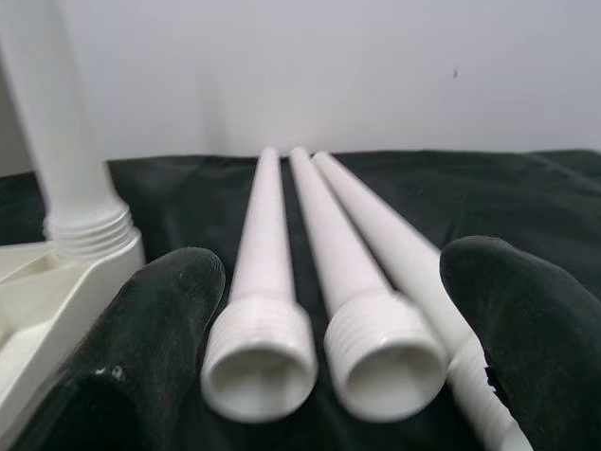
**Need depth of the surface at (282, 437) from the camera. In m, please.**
0.173 m

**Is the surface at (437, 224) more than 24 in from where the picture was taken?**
No

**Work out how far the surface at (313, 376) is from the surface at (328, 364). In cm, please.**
2.8 cm

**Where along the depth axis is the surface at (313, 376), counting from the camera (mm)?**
175 mm

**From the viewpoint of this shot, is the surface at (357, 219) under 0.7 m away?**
Yes

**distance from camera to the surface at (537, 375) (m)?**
0.065 m

